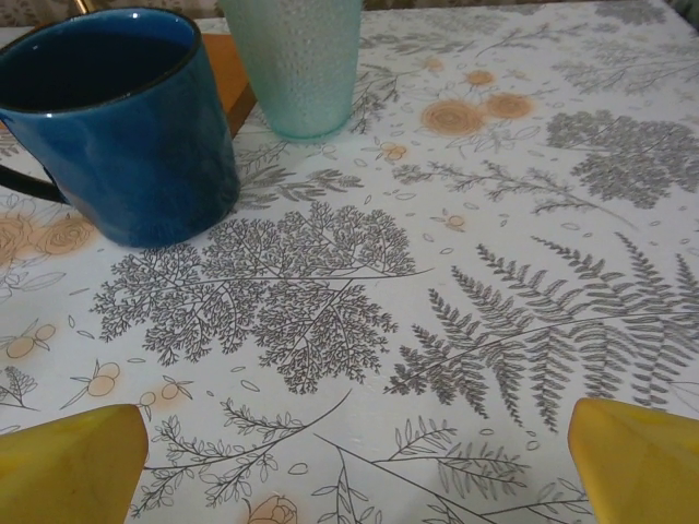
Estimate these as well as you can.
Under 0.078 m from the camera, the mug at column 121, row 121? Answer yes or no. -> No
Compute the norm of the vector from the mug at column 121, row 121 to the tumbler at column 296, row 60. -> 0.099 m
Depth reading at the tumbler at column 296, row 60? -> 0.222 m
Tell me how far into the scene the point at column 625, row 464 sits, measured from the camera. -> 0.076 m
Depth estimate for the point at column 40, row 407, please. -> 0.173 m
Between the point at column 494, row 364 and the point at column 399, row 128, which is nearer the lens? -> The point at column 494, row 364
